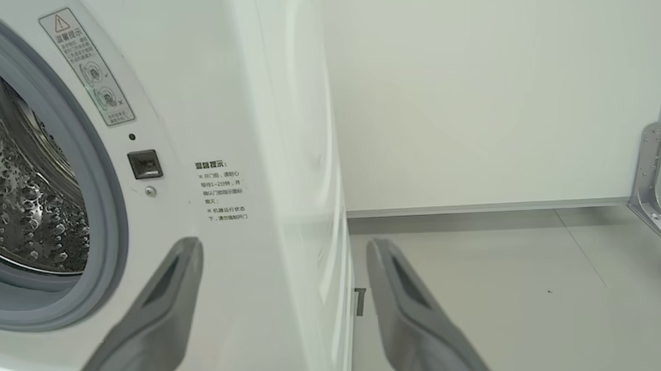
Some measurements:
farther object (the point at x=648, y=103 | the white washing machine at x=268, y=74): the point at x=648, y=103
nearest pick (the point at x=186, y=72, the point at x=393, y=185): the point at x=186, y=72
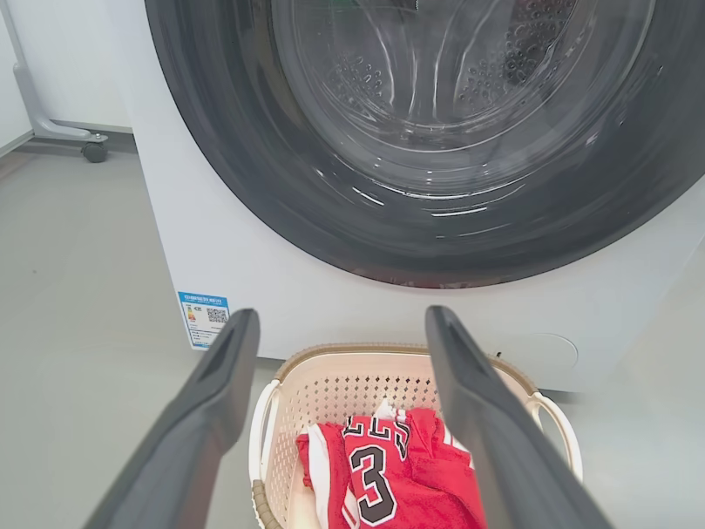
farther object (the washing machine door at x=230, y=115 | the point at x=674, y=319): the point at x=674, y=319
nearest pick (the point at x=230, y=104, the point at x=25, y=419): the point at x=230, y=104
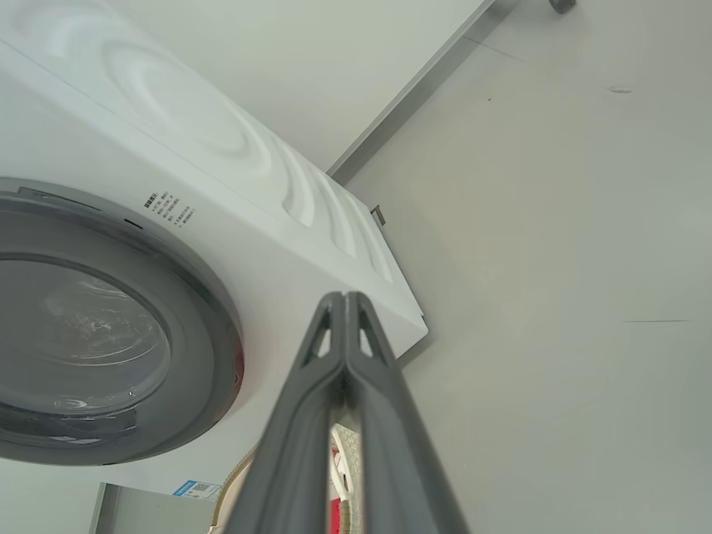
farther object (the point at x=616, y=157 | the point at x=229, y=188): the point at x=616, y=157
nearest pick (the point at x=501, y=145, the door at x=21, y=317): the door at x=21, y=317
